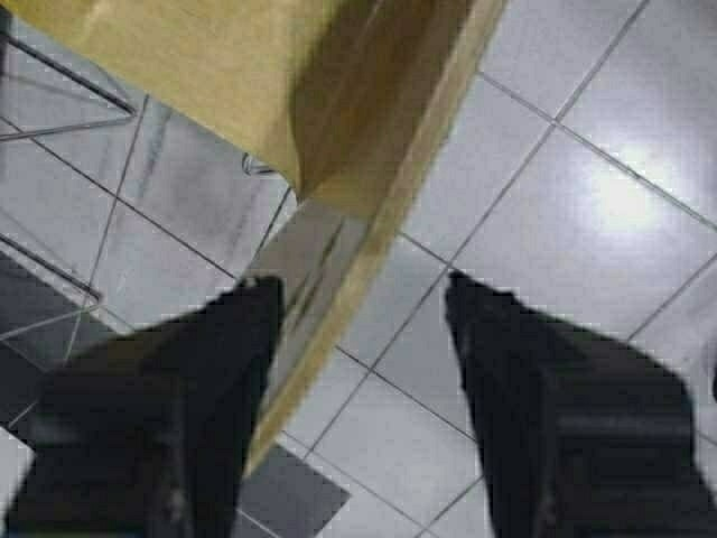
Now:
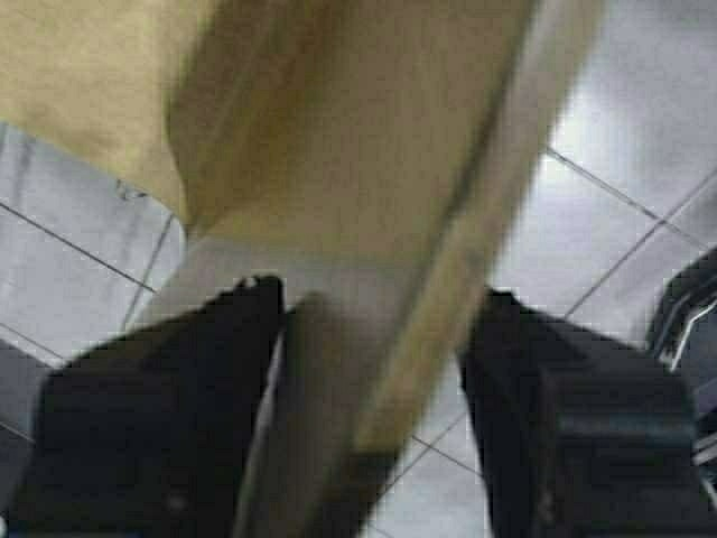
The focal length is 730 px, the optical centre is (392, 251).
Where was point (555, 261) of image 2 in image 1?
[627, 276]
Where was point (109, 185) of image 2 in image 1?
[222, 189]
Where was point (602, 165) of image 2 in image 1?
[674, 183]
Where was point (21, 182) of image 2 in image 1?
[148, 184]
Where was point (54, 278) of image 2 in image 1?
[166, 274]
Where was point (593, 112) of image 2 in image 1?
[666, 132]
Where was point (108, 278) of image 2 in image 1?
[214, 278]
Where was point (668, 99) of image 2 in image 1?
out of view
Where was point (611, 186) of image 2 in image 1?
[683, 204]
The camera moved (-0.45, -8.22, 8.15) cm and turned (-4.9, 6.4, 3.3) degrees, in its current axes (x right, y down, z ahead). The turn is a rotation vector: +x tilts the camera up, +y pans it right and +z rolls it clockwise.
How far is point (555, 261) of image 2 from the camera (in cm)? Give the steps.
Match in image 1: (627, 276)
Lens distortion: small
Without the rotation = (627, 276) rotated by (4.9, -6.4, -3.3) degrees = (539, 203)
Parallax in y = 203 - 261 = -58 px
Pixels from centre = 203 - 251 = -48 px
Depth = (focal length · move down - pixels from centre · move ahead) / parallax = (730 · (-8.22) - (-48) · 8.15) / (-58) = (-6000.6 - (-391.2)) / (-58) = -5609.4 / (-58) = 96.7 cm
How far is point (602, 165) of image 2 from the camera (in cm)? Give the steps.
Match in image 1: (674, 183)
Lens distortion: small
Without the rotation = (674, 183) rotated by (4.9, -6.4, -3.3) degrees = (581, 109)
Parallax in y = 109 - 165 = -56 px
Pixels from centre = 109 - 251 = -142 px
Depth = (focal length · move down - pixels from centre · move ahead) / parallax = (730 · (-8.22) - (-142) · 8.15) / (-56) = (-6000.6 - (-1157.3)) / (-56) = -4843.3 / (-56) = 86.5 cm
